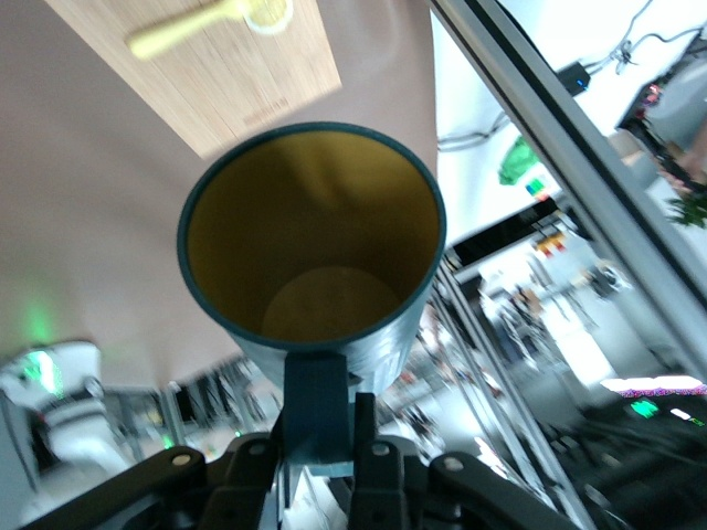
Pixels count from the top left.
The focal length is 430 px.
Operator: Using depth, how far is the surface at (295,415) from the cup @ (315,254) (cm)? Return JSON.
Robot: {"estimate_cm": 10.2}
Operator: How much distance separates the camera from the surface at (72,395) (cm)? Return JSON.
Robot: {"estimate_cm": 95.3}
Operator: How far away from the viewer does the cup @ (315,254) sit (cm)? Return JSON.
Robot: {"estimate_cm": 20.7}
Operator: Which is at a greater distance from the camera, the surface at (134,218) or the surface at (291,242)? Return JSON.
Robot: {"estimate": "surface at (134,218)"}
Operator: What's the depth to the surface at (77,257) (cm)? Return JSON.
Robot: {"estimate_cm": 74.4}
